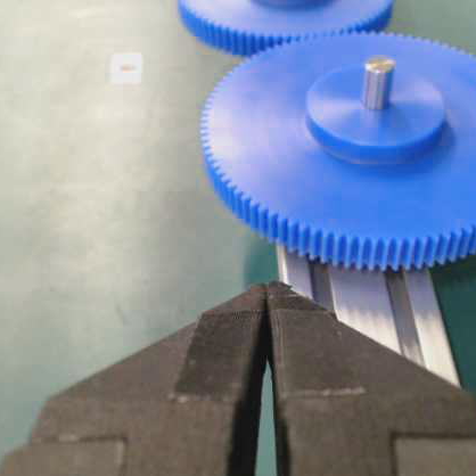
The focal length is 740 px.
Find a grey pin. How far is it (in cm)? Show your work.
Pixel: (378, 81)
Endpoints: (378, 110), (380, 57)
Size in pixels = √((380 − 378)² + (110 − 57)²) = 53 px
Real size ≈ 2.1 cm
Depth = focal length × real size / size in pixels = 740 × 2.1 / 53 = 29.3 cm
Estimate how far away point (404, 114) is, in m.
0.315
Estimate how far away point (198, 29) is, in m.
0.399
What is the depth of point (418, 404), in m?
0.085
